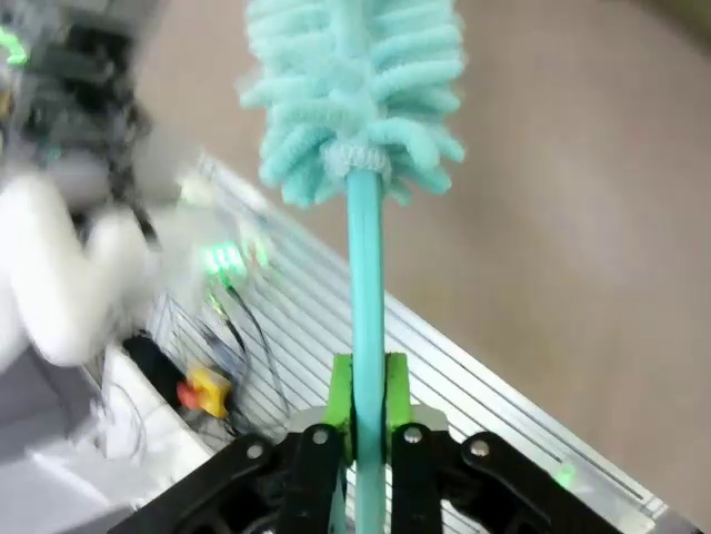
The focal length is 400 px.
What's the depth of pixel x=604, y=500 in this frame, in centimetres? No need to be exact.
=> The depth is 47 centimetres.
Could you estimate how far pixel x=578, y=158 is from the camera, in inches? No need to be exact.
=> Somewhere near 13 inches.
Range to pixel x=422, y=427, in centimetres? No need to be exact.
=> 10 centimetres or so.
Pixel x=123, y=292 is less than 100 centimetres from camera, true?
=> yep
